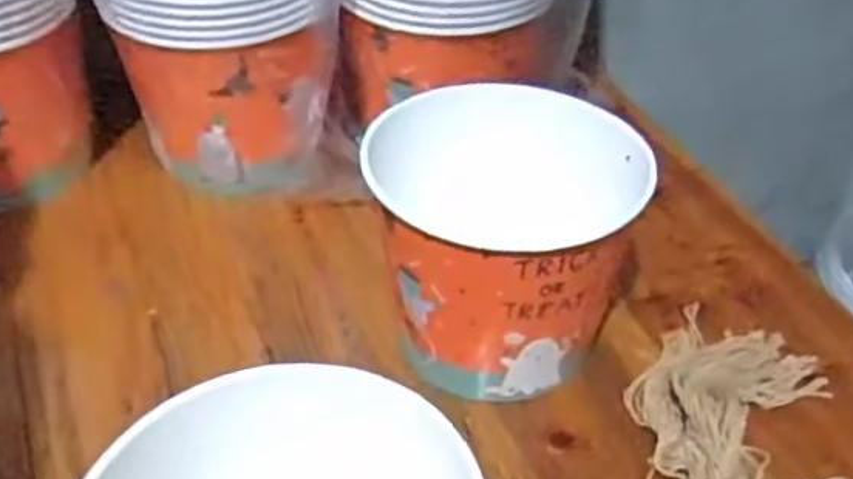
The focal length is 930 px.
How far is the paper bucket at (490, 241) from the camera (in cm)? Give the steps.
Edges: (506, 82), (506, 403)
Physical size ≈ 19.9 cm
Apparent size = 403 − 82 = 321 px
Distance = focal length × physical size ÷ apparent size = 930 × 19.9 ÷ 321 = 57.7 cm
